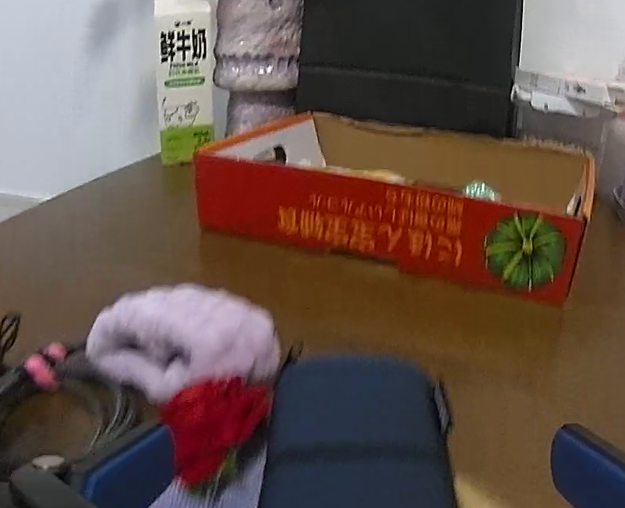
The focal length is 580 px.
greater camera distance (the point at x=580, y=467, the point at x=323, y=213) - the point at x=323, y=213
depth difference (the point at x=425, y=96 farther than the point at x=106, y=323) - 332 millimetres
more remote of the point at x=605, y=381 and the point at x=431, y=298 - the point at x=431, y=298
